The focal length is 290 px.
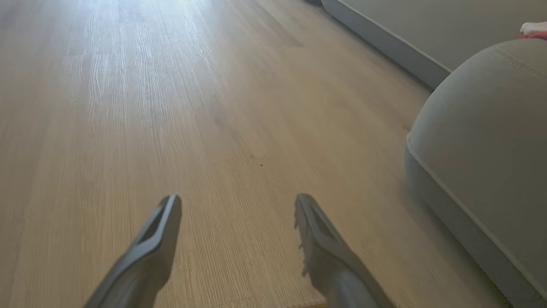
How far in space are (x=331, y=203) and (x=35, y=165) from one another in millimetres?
643

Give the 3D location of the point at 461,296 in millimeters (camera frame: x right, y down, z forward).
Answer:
(333, 254, 517)

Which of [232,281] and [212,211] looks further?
[212,211]

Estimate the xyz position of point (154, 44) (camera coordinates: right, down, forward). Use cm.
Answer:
(-45.1, -41.2, 105.1)

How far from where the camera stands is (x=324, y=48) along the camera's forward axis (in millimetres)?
1243

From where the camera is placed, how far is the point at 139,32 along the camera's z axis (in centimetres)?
110.9

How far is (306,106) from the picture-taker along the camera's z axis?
894 mm

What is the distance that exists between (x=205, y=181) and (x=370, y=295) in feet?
1.870

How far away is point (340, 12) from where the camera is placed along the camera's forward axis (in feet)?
4.579

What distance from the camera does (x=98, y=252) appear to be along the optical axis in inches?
17.97

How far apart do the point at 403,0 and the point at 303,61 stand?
40.5 centimetres

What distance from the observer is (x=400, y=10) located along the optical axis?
42.92 inches

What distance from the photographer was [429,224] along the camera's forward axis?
0.624 meters

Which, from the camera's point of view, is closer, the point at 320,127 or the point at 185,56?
the point at 320,127

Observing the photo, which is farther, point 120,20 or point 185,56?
point 120,20

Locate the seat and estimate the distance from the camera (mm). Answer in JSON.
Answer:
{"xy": [519, 159], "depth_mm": 430}

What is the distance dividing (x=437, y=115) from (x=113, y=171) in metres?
0.650

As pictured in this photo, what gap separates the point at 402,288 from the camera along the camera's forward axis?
50.8 cm
